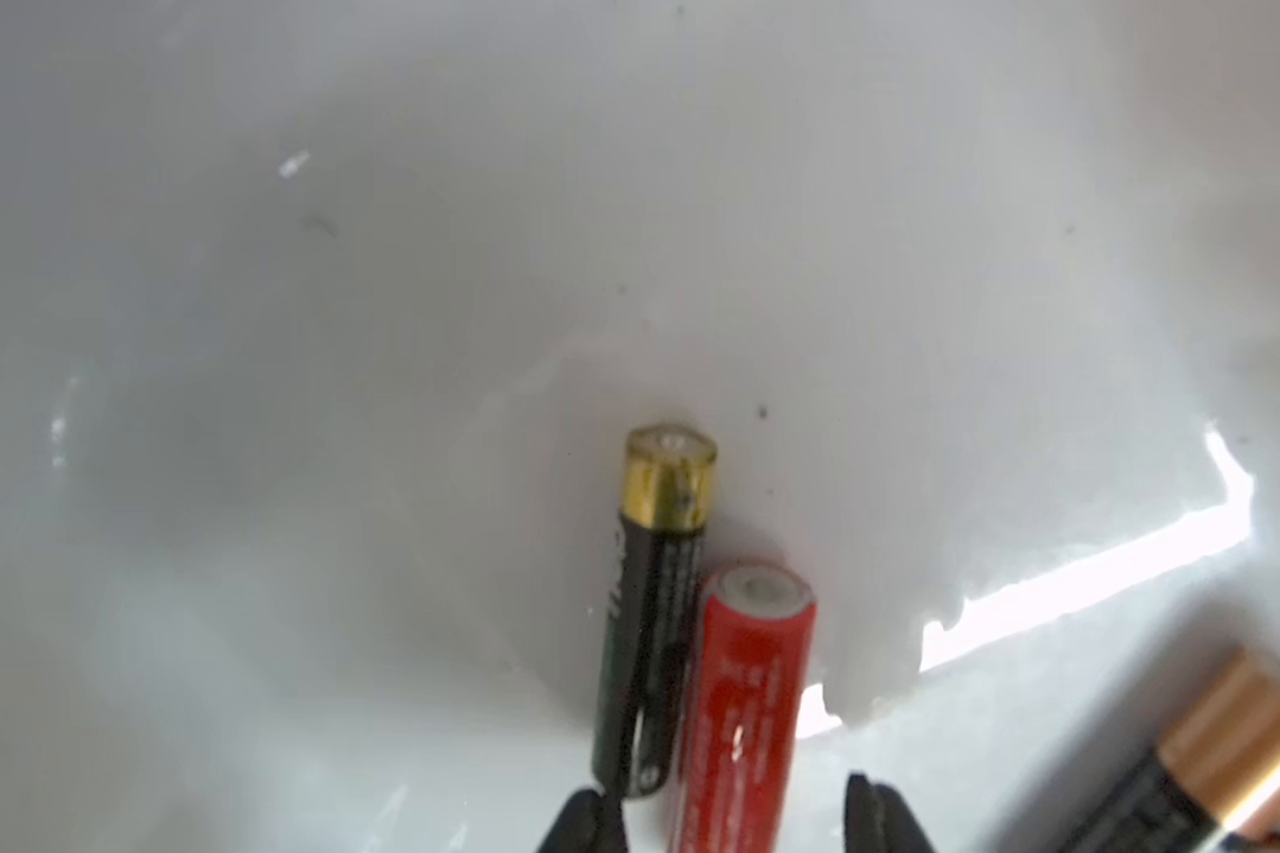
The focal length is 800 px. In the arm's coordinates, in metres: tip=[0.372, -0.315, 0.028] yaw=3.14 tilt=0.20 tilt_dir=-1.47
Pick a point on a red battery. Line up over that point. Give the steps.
Red battery: at (737, 758)
Going straight down, the gripper lands at: (740, 817)
Gap right in the image ≈ -0.001 m
Gap up in the image ≈ 0.008 m
Image right, in the arm's axes = (cos(yaw), sin(yaw)) = (cos(3.14), sin(3.14)) = (-1.000, 0.002)
Image up, in the arm's axes = (-sin(yaw), cos(yaw)) = (-0.002, -1.000)
Move = gap right * image right + gap up * image up = -0.001 * (-1.000, 0.002) + 0.008 * (-0.002, -1.000) = (0.001, -0.008) m
Goal = tip + move = (0.372, -0.315) + (0.001, -0.008) = (0.373, -0.323) m
Distance to move = sqrt(0.001^2 + (-0.008)^2) = 0.008 m
Lined up already (within 0.02 m)? 0.008 < 0.02, so yes
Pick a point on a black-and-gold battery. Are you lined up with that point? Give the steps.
Black-and-gold battery: at (649, 608)
Going straight down, the gripper lands at: (740, 817)
Gap right in the image ≈ -0.011 m
Gap up in the image ≈ 0.023 m
Image right, in the arm's axes = (cos(yaw), sin(yaw)) = (cos(3.14), sin(3.14)) = (-1.000, 0.002)
Image up, in the arm's axes = (-sin(yaw), cos(yaw)) = (-0.002, -1.000)
Move = gap right * image right + gap up * image up = -0.011 * (-1.000, 0.002) + 0.023 * (-0.002, -1.000) = (0.011, -0.023) m
Goal = tip + move = (0.372, -0.315) + (0.011, -0.023) = (0.383, -0.338) m
Distance to move = sqrt(0.011^2 + (-0.023)^2) = 0.025 m
Lined up (within 0.02 m)? 0.025 >= 0.02, so no
